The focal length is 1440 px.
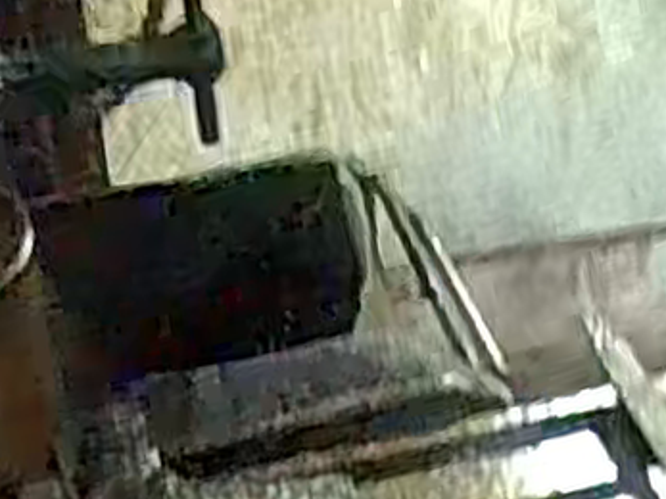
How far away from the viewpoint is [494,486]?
2.220ft

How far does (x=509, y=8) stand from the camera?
184.9cm

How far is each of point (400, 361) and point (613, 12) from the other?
4.172 ft

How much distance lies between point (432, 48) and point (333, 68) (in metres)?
0.131

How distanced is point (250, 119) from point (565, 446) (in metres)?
1.187

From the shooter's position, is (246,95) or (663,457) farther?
(246,95)

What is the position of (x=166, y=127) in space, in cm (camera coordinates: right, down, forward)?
(-20.7, -15.1, 179.2)

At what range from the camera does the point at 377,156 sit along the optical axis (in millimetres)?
1905

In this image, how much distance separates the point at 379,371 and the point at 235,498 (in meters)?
0.125

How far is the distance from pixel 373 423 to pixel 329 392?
0.088 ft

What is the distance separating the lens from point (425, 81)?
1.866 m

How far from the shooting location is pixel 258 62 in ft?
5.914

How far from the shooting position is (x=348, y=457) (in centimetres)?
66.6

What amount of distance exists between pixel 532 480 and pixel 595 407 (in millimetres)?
78

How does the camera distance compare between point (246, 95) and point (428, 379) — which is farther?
point (246, 95)

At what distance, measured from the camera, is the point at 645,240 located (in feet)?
6.923

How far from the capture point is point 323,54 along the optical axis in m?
1.823

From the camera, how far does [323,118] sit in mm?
1862

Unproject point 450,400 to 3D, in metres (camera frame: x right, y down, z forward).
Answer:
(0.058, 0.075, 0.710)

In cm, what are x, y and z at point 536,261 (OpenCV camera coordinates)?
(28.8, 1.8, 203.3)
